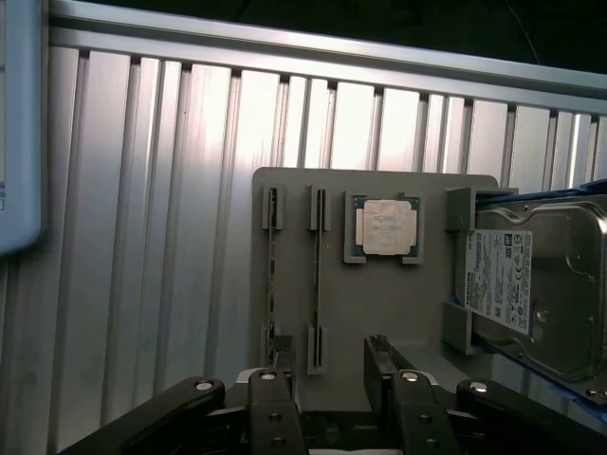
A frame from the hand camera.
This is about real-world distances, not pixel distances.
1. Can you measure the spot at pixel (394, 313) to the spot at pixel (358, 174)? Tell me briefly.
It comes to 11.8 centimetres.
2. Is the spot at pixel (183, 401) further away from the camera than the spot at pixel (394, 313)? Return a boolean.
False
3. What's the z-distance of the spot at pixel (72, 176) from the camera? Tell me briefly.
29.9 centimetres.
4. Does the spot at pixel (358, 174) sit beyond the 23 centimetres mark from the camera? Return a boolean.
True
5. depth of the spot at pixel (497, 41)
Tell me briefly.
I'd estimate 115.6 centimetres.
